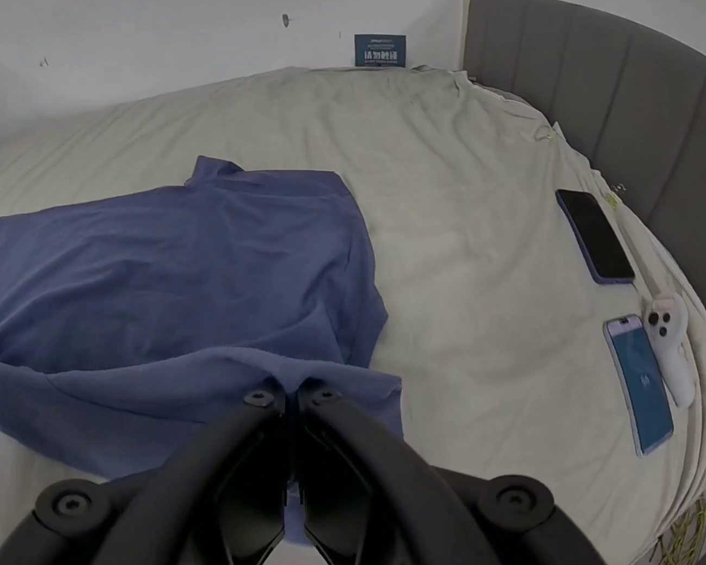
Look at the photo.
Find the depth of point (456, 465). 8.1 inches
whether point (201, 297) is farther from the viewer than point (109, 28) no
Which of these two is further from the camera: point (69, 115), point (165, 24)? point (69, 115)
